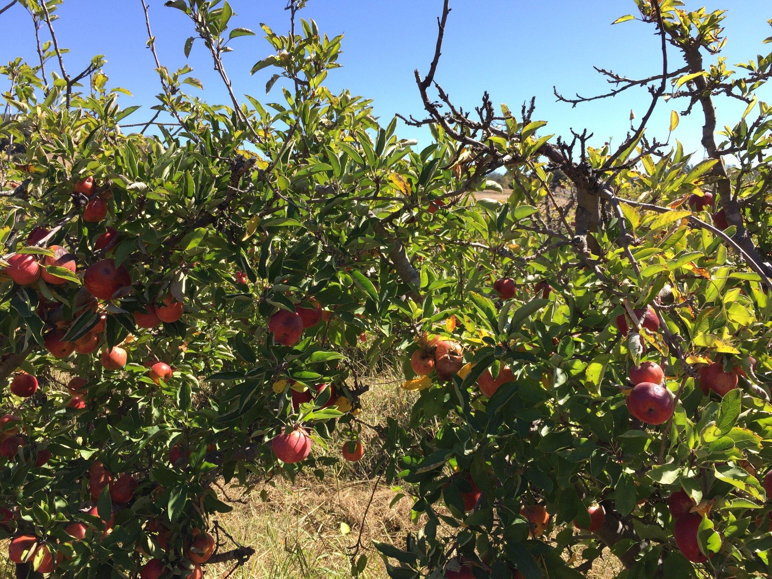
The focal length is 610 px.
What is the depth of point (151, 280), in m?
1.22
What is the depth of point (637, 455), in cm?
104.0
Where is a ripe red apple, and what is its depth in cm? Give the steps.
Location: (651, 403)
Edge pixels: (628, 395), (674, 411)
Size in the image = √((674 - 628)² + (411 - 395)²) = 49 px
True size ≈ 7.4 cm
Depth = focal length × true size / size in the image = 610 × 7.4 / 49 = 92.1 cm
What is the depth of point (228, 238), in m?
1.23
